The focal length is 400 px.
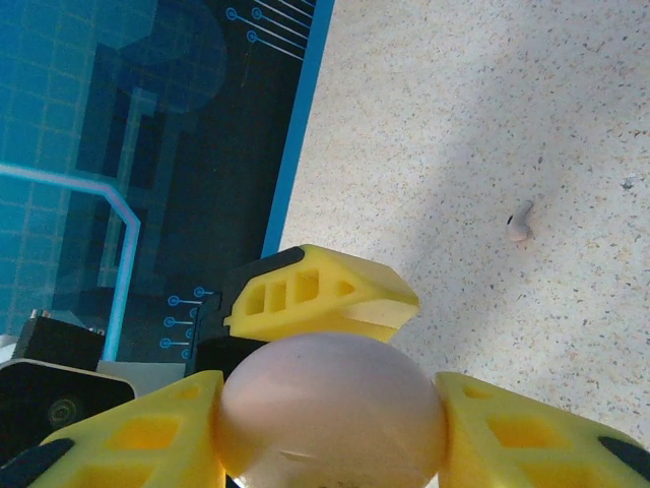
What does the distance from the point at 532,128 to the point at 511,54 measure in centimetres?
7.7

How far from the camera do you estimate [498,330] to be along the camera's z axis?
12.33 inches

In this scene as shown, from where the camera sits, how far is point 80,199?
560 millimetres

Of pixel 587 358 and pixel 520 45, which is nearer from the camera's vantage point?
pixel 587 358

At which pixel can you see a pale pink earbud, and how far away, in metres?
[520, 221], 0.304 metres

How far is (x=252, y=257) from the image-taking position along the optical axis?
717 mm

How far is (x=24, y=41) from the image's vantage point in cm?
49.7

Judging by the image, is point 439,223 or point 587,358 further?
point 439,223

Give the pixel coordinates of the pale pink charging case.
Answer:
[325, 402]

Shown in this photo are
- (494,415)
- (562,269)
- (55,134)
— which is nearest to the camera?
(494,415)

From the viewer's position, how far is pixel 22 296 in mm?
544

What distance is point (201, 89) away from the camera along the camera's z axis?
61.9cm

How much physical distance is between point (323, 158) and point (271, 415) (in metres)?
0.527

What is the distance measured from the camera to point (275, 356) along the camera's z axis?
0.075 meters

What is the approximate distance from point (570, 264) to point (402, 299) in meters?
0.222

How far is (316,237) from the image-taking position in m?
0.556

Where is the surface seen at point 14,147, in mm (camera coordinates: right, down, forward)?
(-405, -130, 511)

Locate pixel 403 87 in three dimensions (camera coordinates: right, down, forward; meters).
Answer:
(0.088, -0.182, 0.451)

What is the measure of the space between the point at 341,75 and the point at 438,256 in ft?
1.080
